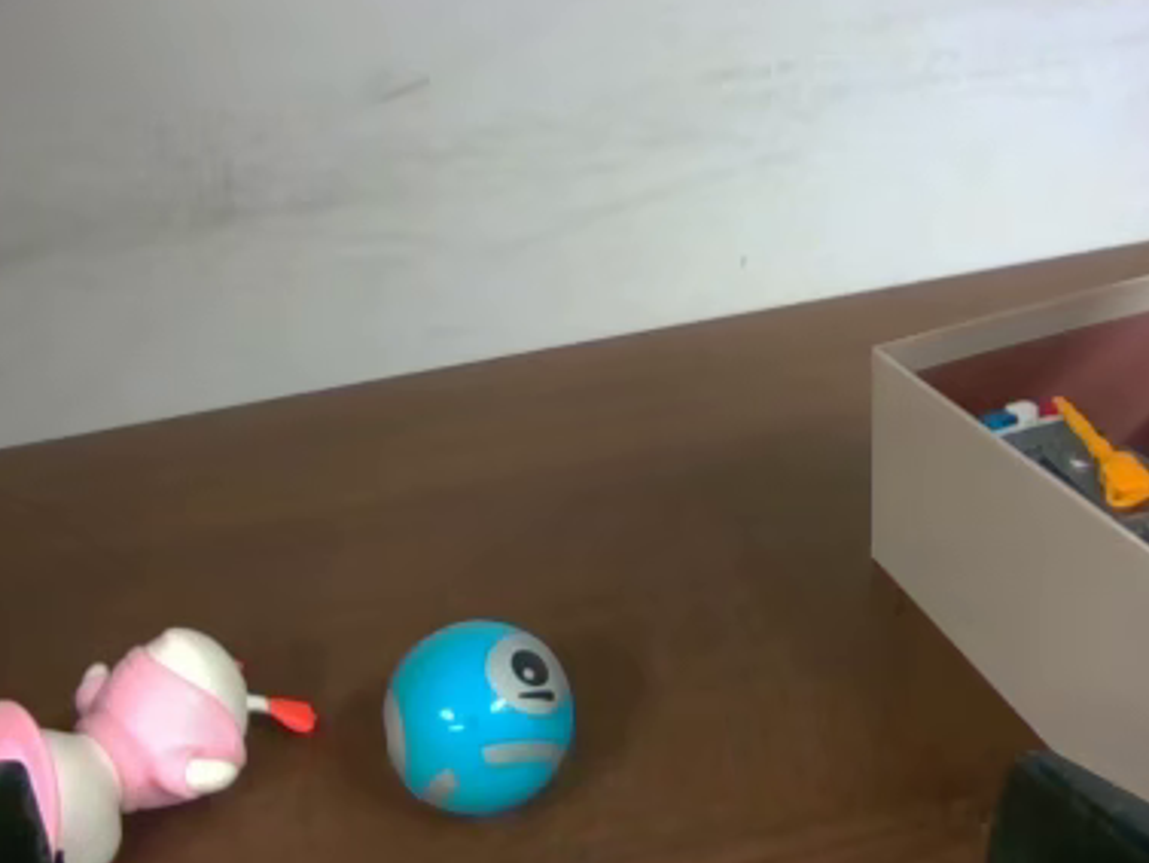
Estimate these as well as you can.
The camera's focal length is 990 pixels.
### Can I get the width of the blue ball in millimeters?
Roughly 56 mm.

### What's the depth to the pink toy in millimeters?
Roughly 320 mm.

